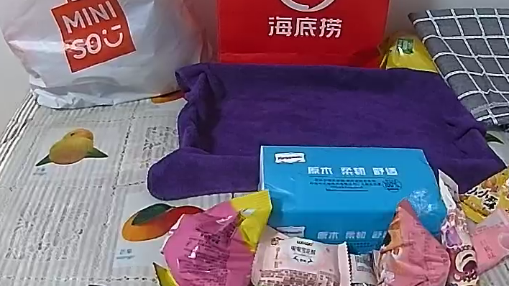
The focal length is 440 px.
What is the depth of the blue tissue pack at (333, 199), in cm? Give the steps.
Real size ≈ 14.2 cm
Edges: (271, 198), (441, 202)
Size in the image = √((441 - 271)² + (202 - 198)²) = 170 px
Depth = focal length · real size / size in the image = 440 · 14.2 / 170 = 36.8 cm
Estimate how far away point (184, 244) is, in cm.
30.8
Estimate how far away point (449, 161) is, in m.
0.441
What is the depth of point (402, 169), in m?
0.383
